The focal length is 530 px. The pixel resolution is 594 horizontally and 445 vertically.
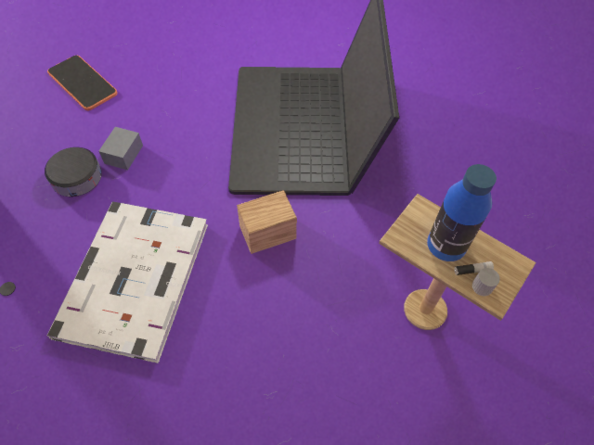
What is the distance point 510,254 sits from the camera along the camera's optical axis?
25.21 inches

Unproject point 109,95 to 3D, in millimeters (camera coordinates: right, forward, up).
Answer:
(-353, 1008, 239)

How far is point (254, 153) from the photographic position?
3.059 feet

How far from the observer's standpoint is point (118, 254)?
2.669 ft

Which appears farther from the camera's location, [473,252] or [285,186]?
[285,186]

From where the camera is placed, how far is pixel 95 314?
2.495ft

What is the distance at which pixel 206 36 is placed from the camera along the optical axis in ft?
3.660

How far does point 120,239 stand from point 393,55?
65.5 cm

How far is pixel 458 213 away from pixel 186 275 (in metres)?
0.425

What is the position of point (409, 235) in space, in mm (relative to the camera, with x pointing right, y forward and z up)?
(138, 652, -16)

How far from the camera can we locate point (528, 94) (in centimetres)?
103.9

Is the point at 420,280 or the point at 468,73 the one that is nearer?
the point at 420,280

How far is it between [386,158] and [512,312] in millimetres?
334

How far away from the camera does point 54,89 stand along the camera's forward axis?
1.026 meters

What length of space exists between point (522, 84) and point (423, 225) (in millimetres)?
559

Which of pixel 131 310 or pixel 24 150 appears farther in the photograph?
pixel 24 150

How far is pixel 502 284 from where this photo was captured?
619 mm
